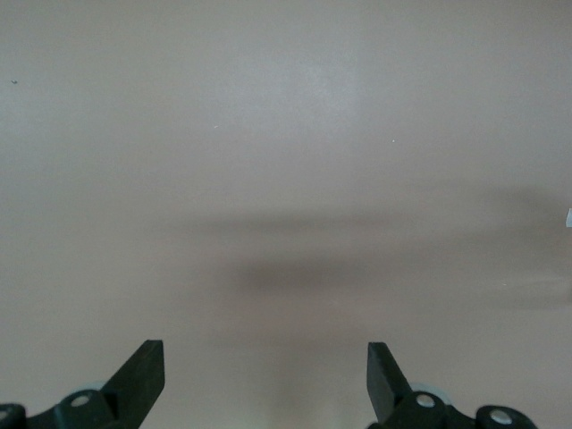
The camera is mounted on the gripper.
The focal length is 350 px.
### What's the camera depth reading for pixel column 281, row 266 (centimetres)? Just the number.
58.3

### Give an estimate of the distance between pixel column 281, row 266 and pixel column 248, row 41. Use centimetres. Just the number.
35.4

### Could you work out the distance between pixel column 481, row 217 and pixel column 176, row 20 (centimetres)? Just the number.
56.1

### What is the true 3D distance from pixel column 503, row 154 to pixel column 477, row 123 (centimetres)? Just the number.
6.4

